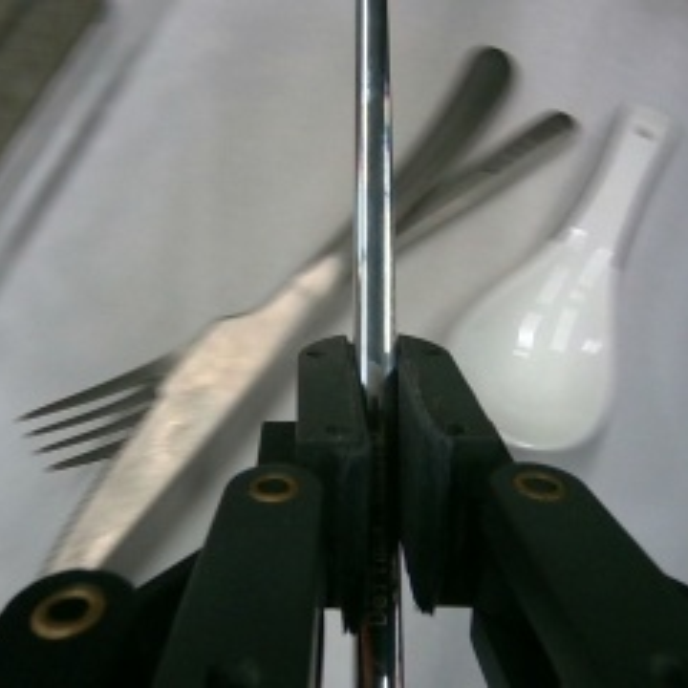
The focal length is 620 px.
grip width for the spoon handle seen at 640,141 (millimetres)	16
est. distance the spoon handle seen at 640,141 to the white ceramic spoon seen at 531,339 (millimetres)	77
